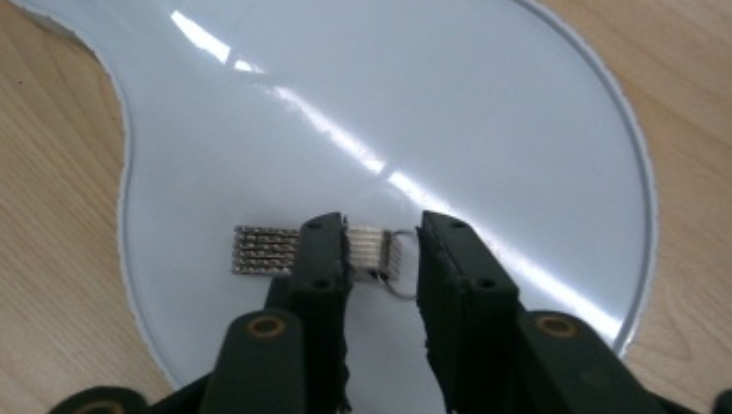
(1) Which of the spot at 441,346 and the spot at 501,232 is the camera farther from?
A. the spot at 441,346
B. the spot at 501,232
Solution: B
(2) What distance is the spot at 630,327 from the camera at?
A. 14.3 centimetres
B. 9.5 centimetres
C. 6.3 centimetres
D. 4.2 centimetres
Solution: A
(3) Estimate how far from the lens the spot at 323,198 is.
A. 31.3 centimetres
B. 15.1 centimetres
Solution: B
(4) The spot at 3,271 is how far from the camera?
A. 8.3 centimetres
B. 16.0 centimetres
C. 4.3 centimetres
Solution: B
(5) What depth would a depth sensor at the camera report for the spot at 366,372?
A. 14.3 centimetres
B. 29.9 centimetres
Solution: A
